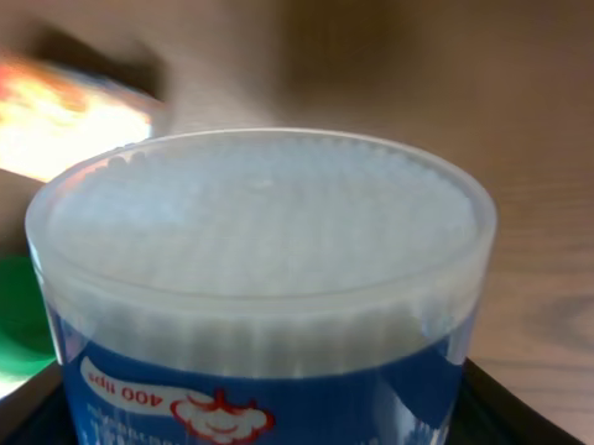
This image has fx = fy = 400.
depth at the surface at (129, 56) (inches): 7.3
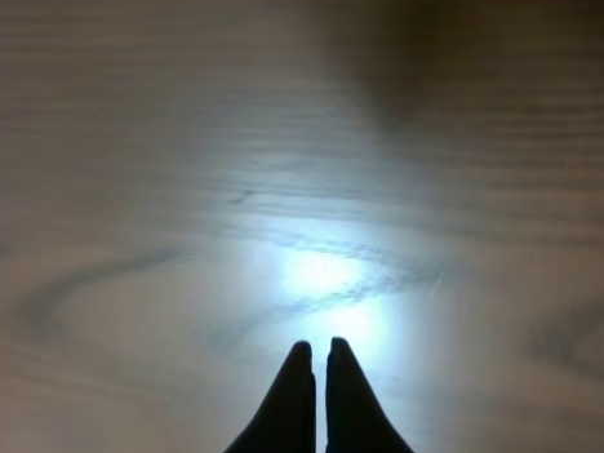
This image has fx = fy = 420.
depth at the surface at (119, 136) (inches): 6.6
